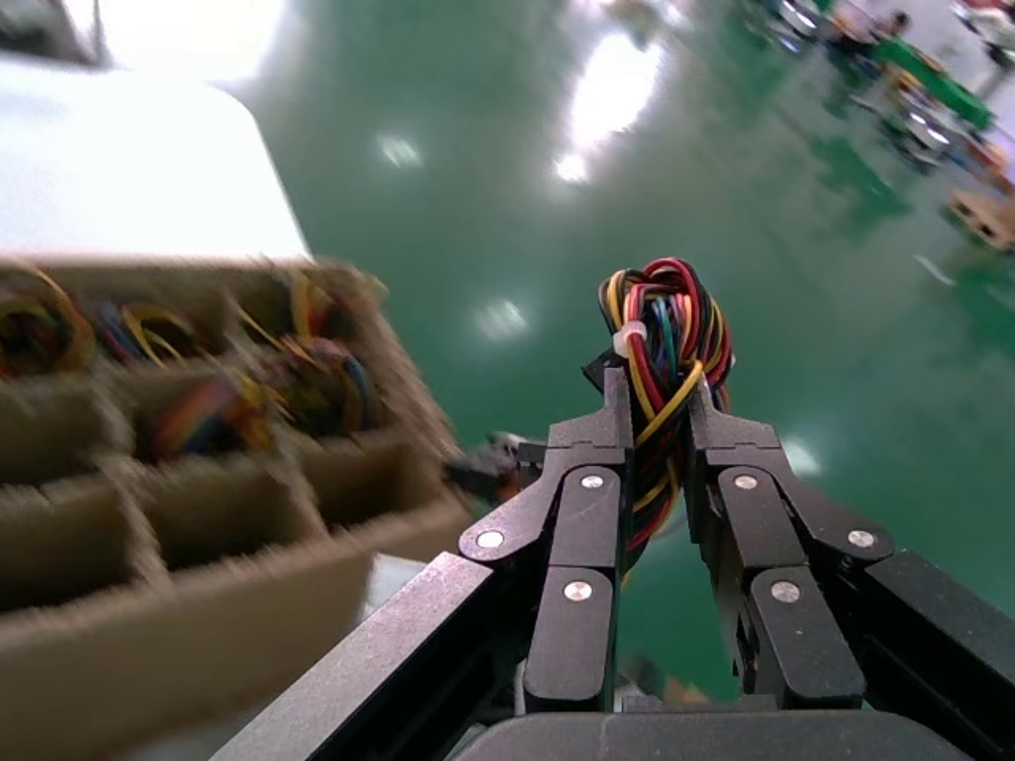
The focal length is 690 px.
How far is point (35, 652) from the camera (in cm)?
34.7
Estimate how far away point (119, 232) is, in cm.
83.7
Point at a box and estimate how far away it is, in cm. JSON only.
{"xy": [149, 582], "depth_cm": 39.9}
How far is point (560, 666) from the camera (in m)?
0.077
